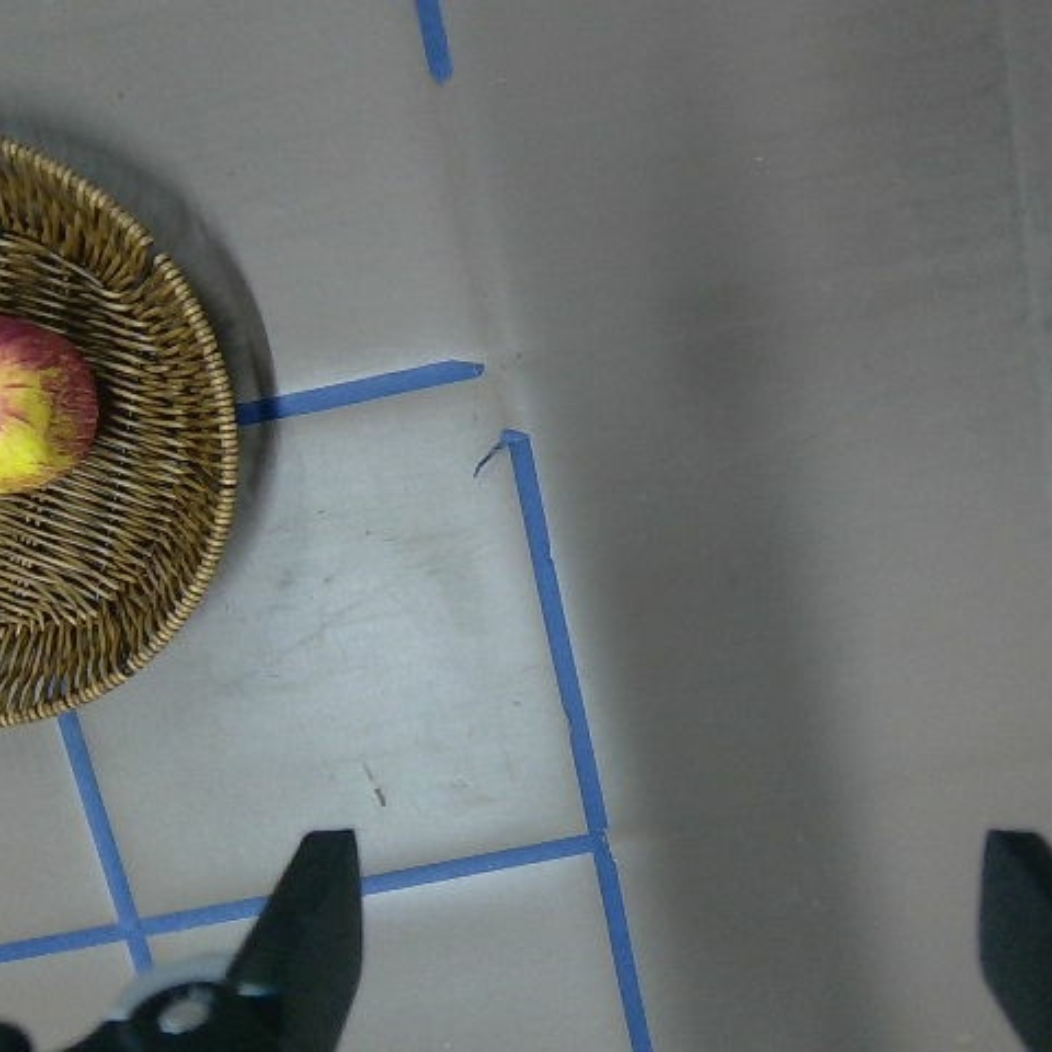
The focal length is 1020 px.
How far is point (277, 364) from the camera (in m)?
0.45
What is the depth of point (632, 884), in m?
0.51
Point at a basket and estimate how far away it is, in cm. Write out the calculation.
Pixel: (20, 603)
Edges: (47, 158), (47, 715)
Apparent size = 715 - 158 = 557 px
Real size ≈ 23.2 cm
Distance = focal length * real size / apparent size = 1020 * 23.2 / 557 = 42.5 cm
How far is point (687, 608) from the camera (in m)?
0.48
